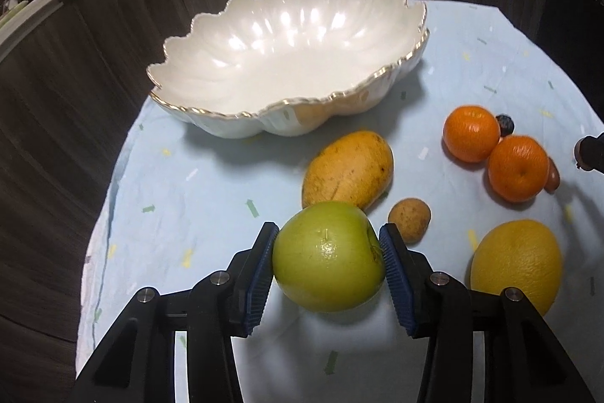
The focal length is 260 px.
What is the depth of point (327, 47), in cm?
29.3
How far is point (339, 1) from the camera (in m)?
0.30
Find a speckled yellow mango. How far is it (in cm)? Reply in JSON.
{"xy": [354, 170], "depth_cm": 15.5}
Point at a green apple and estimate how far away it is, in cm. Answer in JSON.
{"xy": [328, 266], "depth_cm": 8.5}
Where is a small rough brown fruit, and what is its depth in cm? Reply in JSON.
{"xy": [411, 214], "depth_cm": 14.2}
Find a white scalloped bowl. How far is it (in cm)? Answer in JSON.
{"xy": [288, 58], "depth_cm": 28.8}
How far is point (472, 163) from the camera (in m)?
0.18
